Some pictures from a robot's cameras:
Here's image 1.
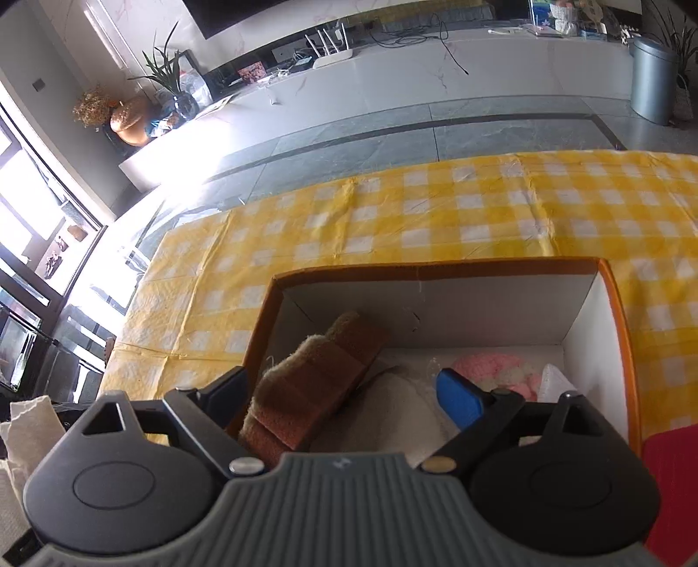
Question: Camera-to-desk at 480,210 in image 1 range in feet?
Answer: 1.1

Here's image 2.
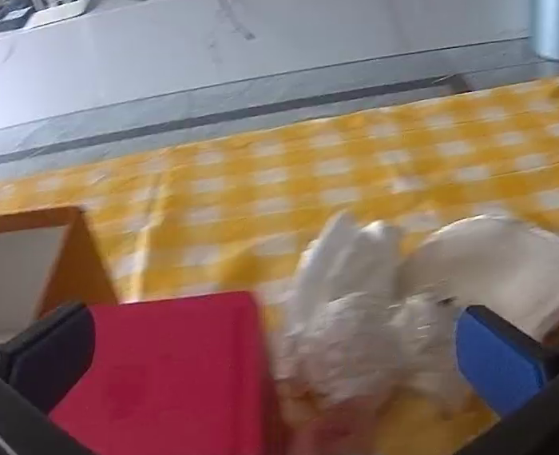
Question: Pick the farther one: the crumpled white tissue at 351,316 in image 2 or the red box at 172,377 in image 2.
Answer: crumpled white tissue

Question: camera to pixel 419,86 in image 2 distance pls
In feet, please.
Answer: 5.1

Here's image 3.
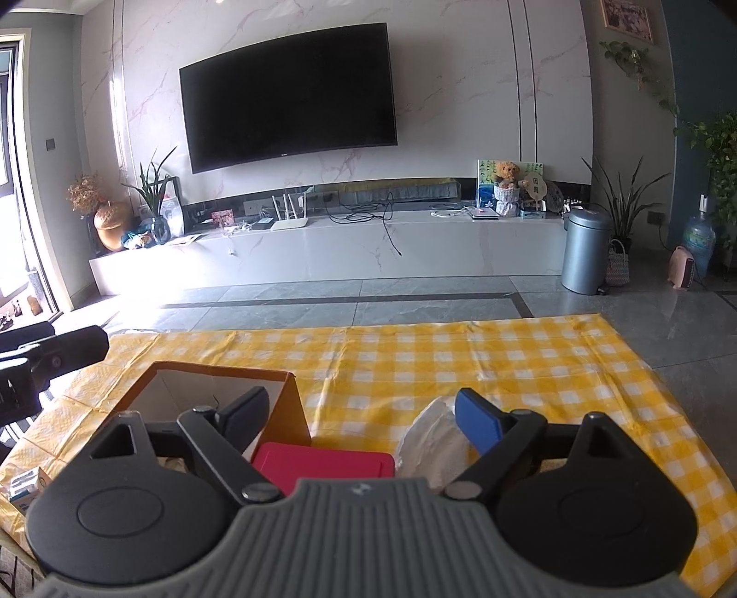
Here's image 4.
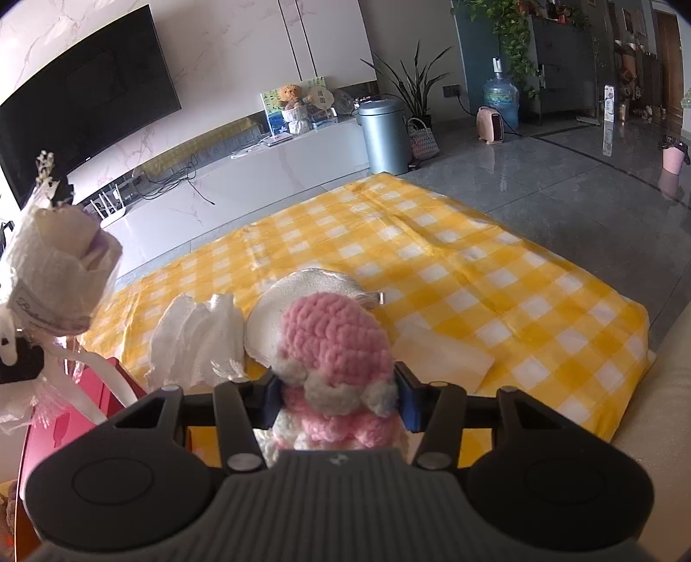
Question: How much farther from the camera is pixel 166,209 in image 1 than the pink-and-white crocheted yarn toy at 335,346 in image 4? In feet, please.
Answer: 4.9

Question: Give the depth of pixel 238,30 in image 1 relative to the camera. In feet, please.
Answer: 4.0

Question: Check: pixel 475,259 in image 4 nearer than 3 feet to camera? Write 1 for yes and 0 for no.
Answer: 1

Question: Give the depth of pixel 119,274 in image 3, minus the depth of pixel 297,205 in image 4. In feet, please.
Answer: 4.4

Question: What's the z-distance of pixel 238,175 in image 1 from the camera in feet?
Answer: 4.7

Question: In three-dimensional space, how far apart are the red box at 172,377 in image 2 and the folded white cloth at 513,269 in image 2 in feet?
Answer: 0.7

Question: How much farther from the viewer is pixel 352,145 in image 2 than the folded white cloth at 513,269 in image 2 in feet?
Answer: 0.8

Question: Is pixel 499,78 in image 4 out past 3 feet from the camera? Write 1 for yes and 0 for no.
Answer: 1

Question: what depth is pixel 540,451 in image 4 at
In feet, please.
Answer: 0.2

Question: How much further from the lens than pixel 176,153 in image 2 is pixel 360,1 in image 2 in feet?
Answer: 3.2

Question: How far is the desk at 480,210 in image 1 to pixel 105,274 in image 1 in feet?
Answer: 6.4

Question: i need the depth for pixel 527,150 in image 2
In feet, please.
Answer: 1.8

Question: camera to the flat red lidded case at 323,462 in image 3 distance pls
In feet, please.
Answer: 0.8

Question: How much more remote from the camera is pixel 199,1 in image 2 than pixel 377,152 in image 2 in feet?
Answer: 3.3

